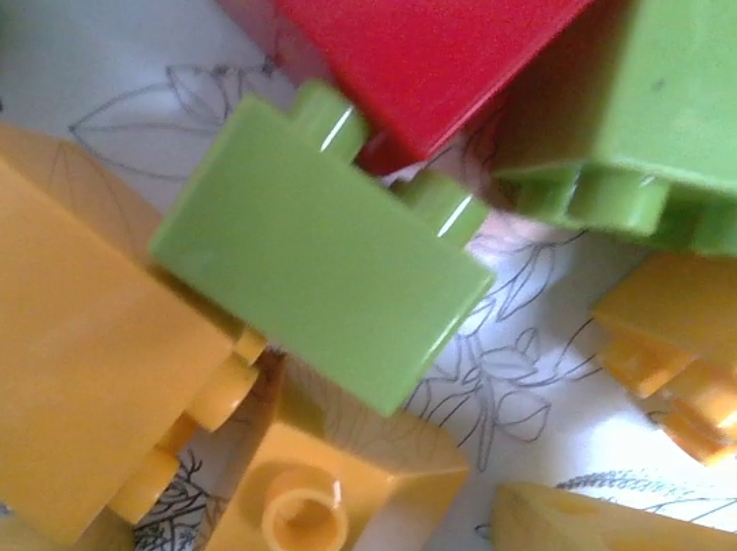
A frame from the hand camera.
Question: Of the green brick located at (350, 271) and the large orange-yellow block located at (345, 489), which would the gripper's fingertips have to travel a shorter distance to reach?
Answer: the large orange-yellow block

Question: What should the robot do to move the red block located at (420, 55) to where the green brick located at (350, 271) is? Give the distances along the camera's left/right, up/down and forward/back. Answer in millimetres.
Answer: 6 mm to the left, 20 mm down, 4 mm forward

